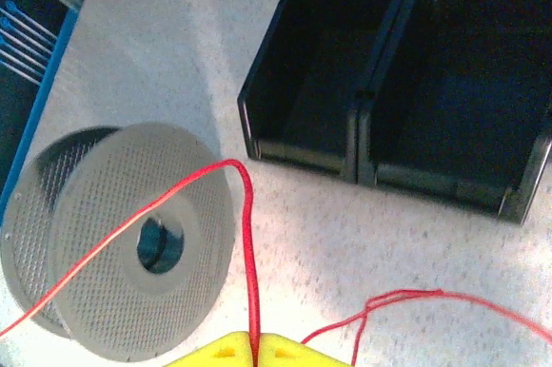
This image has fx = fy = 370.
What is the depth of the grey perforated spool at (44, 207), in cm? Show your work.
Physical span ≈ 13.1 cm
Opposite edges: (10, 291), (75, 132)
Span in pixels = sqrt((75 - 10)^2 + (291 - 132)^2) = 172 px
Distance = focal length * physical span / span in pixels = 370 * 13.1 / 172 = 28.2 cm
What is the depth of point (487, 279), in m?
0.28
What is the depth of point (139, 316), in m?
0.30
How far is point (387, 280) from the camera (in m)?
0.31
